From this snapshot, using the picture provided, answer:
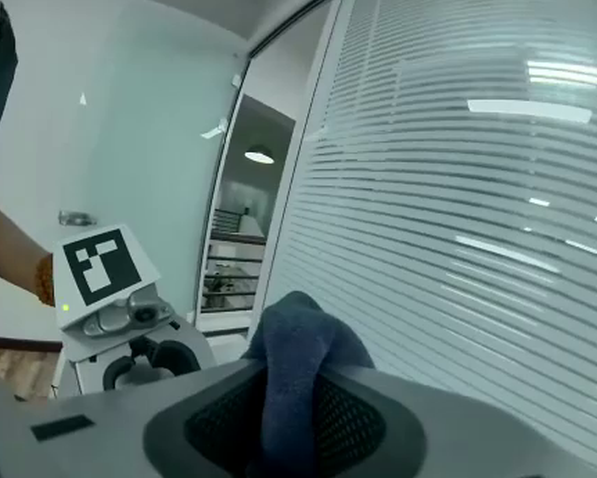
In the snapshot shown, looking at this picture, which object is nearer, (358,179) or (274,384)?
(274,384)

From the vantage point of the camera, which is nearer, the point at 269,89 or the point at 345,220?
the point at 345,220

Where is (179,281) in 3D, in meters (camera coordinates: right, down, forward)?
(-0.804, 0.281, 1.258)

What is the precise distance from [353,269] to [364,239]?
0.231 ft

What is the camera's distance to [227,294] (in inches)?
77.28

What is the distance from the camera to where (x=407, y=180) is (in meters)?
0.383

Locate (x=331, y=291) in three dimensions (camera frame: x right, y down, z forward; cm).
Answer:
(7.9, 12.3, 47.5)

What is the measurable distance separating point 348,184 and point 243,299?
1864 millimetres

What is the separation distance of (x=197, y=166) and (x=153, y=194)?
329 millimetres

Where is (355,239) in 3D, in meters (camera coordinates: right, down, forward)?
(0.125, -0.001, 0.451)

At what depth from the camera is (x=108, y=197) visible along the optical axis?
3.091 feet

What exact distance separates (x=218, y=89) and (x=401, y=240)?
149.0 cm

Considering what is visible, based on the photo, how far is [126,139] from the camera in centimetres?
95.1

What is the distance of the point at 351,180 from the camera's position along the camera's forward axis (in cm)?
48.1

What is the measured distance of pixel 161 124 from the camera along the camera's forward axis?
1.055m

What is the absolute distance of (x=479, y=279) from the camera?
0.269 meters

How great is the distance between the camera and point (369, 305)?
40.2 cm

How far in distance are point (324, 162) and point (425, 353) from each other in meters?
0.503

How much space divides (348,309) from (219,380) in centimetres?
40.5

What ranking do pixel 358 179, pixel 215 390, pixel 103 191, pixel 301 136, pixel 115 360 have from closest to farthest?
pixel 215 390, pixel 115 360, pixel 358 179, pixel 301 136, pixel 103 191

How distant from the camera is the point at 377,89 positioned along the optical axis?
1.489 feet

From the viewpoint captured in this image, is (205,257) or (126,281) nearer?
(126,281)

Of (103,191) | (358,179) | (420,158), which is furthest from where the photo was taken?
(103,191)
